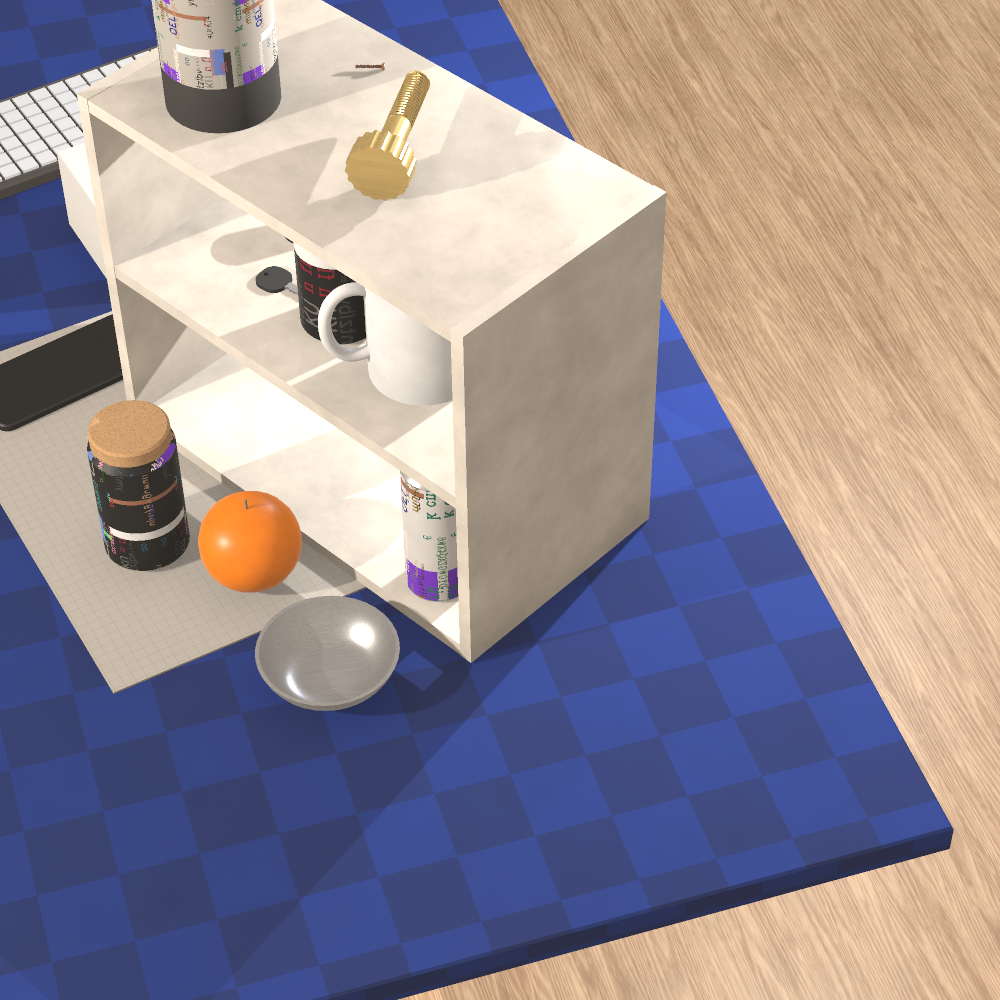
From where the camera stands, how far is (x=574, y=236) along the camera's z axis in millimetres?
1715

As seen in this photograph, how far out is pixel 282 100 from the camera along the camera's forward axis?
6.003 feet

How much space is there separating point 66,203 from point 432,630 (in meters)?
0.620

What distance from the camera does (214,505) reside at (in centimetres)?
192.0

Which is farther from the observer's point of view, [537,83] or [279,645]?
[537,83]

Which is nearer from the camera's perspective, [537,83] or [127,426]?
[127,426]

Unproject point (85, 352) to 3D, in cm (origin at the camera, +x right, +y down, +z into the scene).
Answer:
(-36.6, -13.0, 212.9)

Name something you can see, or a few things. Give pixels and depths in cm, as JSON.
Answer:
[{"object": "jar", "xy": [138, 485], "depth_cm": 188.0}, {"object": "bolt", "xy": [388, 148], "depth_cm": 171.4}]

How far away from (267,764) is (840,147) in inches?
73.92

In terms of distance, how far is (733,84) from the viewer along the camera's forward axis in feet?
11.612

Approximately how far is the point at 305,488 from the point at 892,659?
998 mm

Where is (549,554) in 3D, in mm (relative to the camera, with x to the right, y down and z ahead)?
(39, 43, 1894)

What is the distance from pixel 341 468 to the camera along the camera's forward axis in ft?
6.630

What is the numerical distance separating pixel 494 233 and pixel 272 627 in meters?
0.373

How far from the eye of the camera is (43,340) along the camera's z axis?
2.153 meters

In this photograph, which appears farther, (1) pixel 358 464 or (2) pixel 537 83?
(2) pixel 537 83

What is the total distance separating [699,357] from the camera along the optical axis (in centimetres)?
312.8

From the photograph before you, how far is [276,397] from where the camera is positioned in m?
2.082
